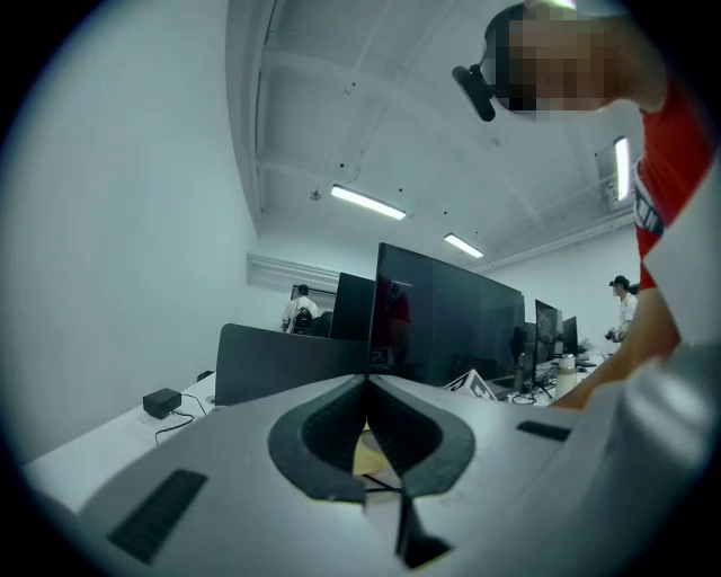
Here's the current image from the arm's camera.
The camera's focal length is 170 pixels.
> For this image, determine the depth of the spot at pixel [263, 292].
3.06 metres
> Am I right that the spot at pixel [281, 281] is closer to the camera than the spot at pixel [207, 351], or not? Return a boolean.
false
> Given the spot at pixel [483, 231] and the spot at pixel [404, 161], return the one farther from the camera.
the spot at pixel [483, 231]
